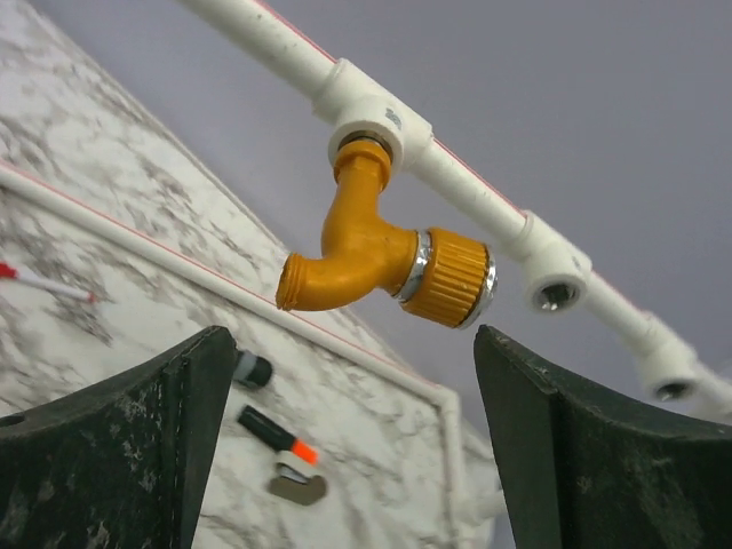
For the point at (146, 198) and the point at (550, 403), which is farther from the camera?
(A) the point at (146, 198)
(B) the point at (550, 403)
A
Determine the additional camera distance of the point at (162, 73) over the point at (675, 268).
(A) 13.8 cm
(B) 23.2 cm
A
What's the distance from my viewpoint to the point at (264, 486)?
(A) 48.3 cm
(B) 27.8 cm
A
